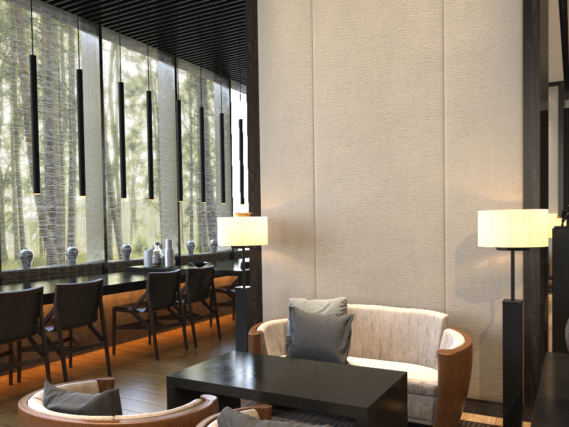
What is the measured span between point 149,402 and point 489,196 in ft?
8.95

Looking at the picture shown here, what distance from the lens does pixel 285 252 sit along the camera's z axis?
13.4ft

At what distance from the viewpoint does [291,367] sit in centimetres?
266

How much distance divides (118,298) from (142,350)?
0.68 m

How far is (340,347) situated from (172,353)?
2443 millimetres

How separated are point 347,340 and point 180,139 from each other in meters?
4.12

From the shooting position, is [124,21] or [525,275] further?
[124,21]

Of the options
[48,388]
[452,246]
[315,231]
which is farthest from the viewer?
[315,231]

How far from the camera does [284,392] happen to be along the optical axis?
2.26m

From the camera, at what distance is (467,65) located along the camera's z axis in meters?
3.46

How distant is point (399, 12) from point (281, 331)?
235cm

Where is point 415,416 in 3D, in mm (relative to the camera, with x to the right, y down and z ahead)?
(754, 1165, 2952)

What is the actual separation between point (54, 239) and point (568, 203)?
1252cm

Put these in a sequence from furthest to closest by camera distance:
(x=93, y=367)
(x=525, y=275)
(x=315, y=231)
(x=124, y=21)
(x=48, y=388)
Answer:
(x=124, y=21), (x=93, y=367), (x=315, y=231), (x=525, y=275), (x=48, y=388)

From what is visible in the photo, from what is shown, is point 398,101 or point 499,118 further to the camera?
point 398,101

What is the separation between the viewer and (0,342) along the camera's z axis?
3.70m

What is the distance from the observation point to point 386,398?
2.25 metres

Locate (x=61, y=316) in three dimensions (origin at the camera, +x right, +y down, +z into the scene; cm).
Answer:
(-177, 82, 413)

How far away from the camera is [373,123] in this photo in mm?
3762

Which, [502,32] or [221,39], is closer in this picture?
[502,32]

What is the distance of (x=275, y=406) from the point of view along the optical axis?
3552 millimetres

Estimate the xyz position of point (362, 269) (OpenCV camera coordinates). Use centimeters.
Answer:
(56, 41, 378)

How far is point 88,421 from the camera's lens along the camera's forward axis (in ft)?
5.74
